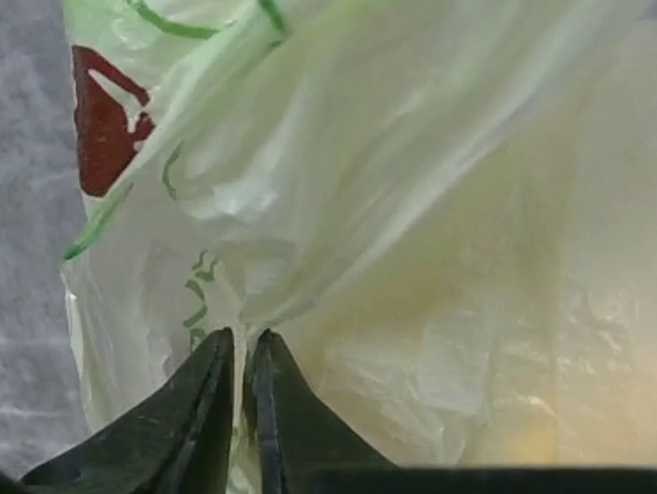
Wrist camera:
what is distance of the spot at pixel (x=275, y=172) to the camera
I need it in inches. 6.1 inches.
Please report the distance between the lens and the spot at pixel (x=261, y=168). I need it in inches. 6.1 inches.
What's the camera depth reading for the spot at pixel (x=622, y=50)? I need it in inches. 9.8 inches.
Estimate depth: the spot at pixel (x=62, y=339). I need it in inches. 10.9 inches.
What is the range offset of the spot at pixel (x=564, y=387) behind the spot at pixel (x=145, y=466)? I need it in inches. 5.9 inches.
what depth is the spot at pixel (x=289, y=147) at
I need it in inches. 6.1 inches.
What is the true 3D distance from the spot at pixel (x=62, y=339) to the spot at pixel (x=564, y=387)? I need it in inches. 7.6 inches.
